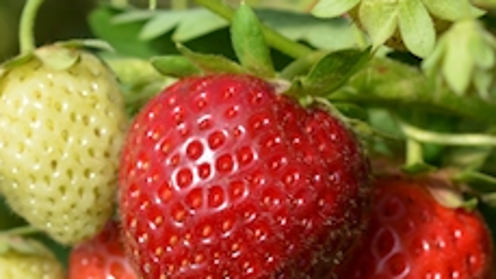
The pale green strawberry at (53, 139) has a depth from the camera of 31.3 centimetres.
